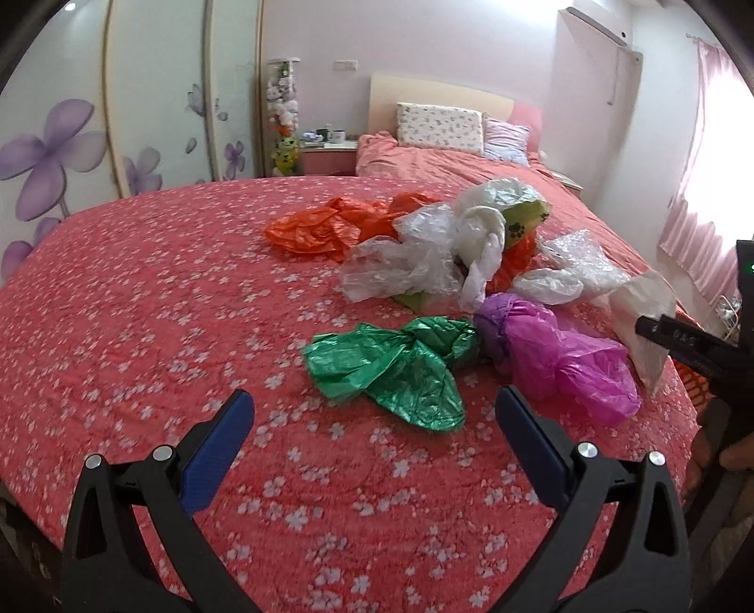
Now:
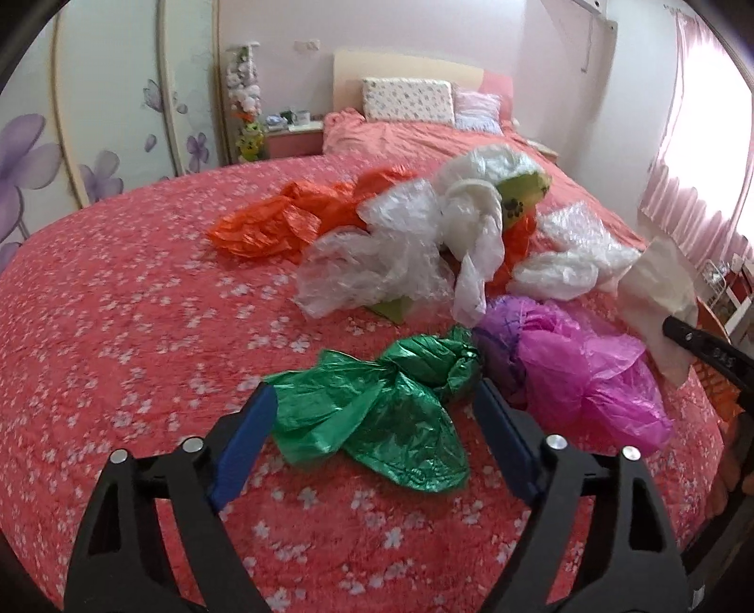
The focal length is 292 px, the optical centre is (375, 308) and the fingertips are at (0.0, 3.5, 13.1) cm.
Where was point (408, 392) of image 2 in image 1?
[421, 352]
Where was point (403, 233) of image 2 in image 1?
[426, 243]
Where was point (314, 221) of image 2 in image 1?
[355, 230]
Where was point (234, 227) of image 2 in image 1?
[287, 228]
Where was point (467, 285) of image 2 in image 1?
[471, 283]
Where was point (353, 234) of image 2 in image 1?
[388, 241]
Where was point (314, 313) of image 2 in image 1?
[353, 298]
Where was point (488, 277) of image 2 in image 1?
[488, 278]
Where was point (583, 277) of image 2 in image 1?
[569, 288]
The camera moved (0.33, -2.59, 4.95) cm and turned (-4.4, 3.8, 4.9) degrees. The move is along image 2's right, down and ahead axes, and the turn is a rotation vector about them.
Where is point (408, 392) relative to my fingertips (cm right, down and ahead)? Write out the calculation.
Match in image 1: (421, 352)
Lens distortion: small
Without the rotation = (421, 352) rotated by (4.4, -3.8, -4.9) degrees = (404, 326)
Disparity in y = 326 − 392 = -66 px
Pixels from centre = 326 − 308 = 18 px
Depth = (focal length × move down − pixels from centre × move ahead) ÷ disparity = (292 × (-2.59) − 18 × 4.95) ÷ (-66) = (-756.28 − 89.1) ÷ (-66) = -845.38 ÷ (-66) = 12.8 cm
Right of the camera = (x − centre x) × depth ÷ focal length = (408 − 375) × 12.8 ÷ 292 = 1.4 cm
Down from the camera = (y − centre y) × depth ÷ focal length = (392 − 308) × 12.8 ÷ 292 = 3.7 cm
From the fingertips = (right, down, depth) − fingertips = (1.4, 3.7, 12.8) − (0.0, 3.5, 13.1) = (1.4, 0.2, -0.3) cm
If I closed now, would that point be between the fingertips? yes
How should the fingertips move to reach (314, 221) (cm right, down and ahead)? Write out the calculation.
Match in image 1: (355, 230)
Lens distortion: too large to triangulate
Estimated depth ≈ 23.4 cm
Right of the camera ≈ -5.2 cm
Down from the camera ≈ -7.3 cm
From the fingertips = (right, down, depth) − fingertips = (-5.2, -7.3, 23.4) − (0.0, 3.5, 13.1) = (-5.2, -10.8, 10.3) cm
If I closed now, would that point be between the fingertips? no
